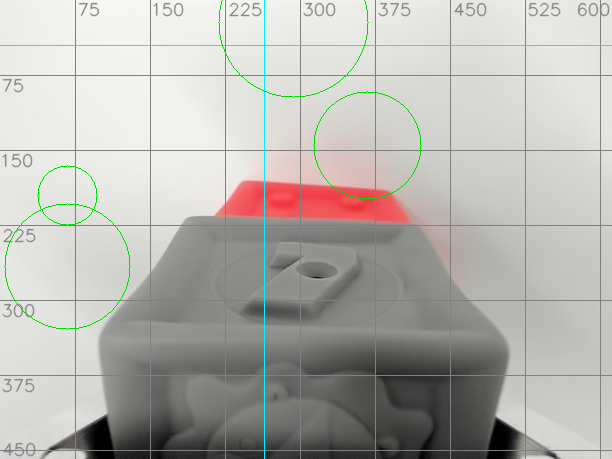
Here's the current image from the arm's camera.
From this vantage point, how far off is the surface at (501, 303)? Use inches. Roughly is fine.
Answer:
Roughly 7 inches.
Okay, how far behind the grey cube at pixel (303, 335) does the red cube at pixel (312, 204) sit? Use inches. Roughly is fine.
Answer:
Roughly 3 inches.
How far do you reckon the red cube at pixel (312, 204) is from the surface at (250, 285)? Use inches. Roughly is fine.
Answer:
Roughly 3 inches.
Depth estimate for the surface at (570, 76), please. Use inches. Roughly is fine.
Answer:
Roughly 6 inches.
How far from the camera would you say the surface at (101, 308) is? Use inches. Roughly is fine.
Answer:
Roughly 7 inches.
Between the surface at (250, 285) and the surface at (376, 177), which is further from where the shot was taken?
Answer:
The surface at (376, 177).
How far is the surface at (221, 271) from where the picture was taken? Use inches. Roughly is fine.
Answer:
Roughly 4 inches.
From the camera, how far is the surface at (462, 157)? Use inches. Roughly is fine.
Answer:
Roughly 7 inches.
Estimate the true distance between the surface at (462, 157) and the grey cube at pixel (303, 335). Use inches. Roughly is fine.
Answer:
Roughly 5 inches.
